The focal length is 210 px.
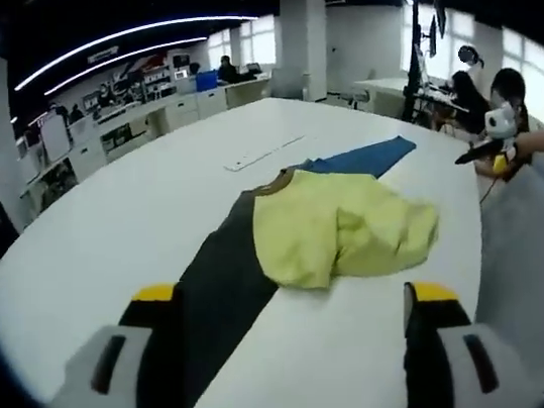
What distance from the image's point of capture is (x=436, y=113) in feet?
4.586

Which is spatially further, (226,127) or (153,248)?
(226,127)

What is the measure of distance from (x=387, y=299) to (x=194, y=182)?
0.473m

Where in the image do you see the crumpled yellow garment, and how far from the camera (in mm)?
(339, 226), 294 mm

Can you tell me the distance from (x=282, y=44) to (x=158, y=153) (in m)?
4.432

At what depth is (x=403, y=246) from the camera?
10.08 inches

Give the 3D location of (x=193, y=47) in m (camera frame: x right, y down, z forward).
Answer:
(-2.805, -5.136, 5.373)

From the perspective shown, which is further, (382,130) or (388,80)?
(388,80)

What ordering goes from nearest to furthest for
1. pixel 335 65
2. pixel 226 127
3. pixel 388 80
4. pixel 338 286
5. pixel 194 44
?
pixel 338 286, pixel 226 127, pixel 388 80, pixel 335 65, pixel 194 44

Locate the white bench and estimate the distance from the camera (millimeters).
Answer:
(111, 222), 413 millimeters

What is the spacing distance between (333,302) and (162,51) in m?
7.514

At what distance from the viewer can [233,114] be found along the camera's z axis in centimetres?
98.5

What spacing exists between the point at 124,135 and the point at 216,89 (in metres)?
2.821

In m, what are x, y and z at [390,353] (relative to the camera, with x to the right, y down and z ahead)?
(0.129, 0.175, 0.170)

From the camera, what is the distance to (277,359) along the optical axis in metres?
0.193

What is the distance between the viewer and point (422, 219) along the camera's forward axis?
28.6cm

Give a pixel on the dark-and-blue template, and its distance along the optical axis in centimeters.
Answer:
(226, 281), 27.9 centimeters

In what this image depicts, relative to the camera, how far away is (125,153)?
296.1 centimetres

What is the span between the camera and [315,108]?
0.939 metres

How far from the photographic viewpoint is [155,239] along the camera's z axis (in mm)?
359
